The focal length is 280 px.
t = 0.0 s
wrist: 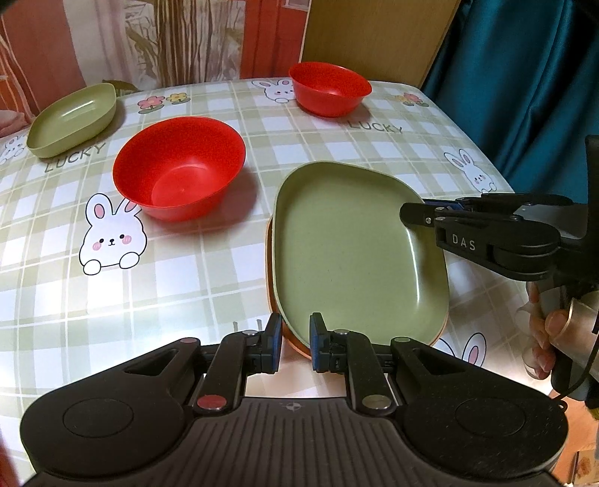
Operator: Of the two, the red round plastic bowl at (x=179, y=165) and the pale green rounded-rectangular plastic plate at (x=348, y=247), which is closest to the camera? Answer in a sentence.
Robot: The pale green rounded-rectangular plastic plate is nearer the lens.
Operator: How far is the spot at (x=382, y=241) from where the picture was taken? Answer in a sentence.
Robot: That's 0.214 m.
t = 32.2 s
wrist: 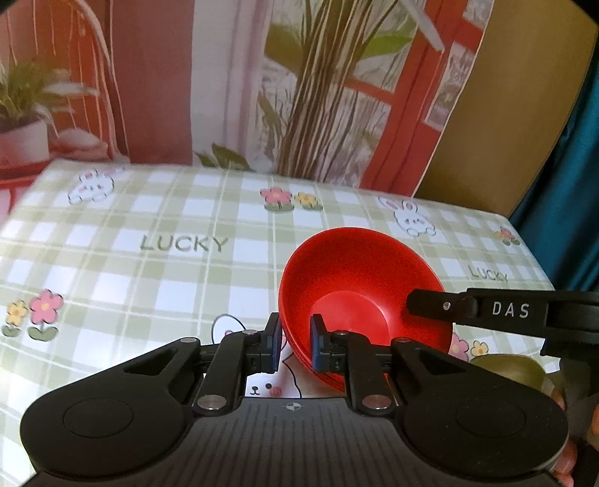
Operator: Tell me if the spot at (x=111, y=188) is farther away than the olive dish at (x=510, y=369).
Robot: yes
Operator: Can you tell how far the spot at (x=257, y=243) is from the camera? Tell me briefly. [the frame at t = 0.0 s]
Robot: 0.238 m.
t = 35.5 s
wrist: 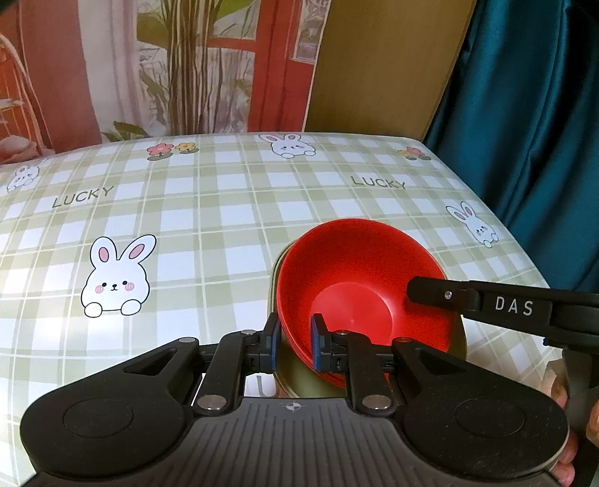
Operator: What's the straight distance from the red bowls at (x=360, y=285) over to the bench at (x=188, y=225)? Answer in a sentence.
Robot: My estimate is 0.183 m.
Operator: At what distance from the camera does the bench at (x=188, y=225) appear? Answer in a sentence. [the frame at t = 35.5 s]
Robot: I'd say 0.278 m.
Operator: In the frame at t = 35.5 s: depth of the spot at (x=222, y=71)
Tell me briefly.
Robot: About 0.375 m.
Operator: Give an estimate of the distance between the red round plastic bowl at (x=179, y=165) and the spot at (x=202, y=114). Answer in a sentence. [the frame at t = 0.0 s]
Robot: It comes to 0.112 m.
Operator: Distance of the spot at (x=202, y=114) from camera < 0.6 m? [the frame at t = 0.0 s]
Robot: yes
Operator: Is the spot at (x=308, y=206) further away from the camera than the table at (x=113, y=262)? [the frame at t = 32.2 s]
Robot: yes
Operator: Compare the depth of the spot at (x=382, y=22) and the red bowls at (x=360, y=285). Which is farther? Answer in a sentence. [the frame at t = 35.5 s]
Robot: I'd go with the spot at (x=382, y=22).
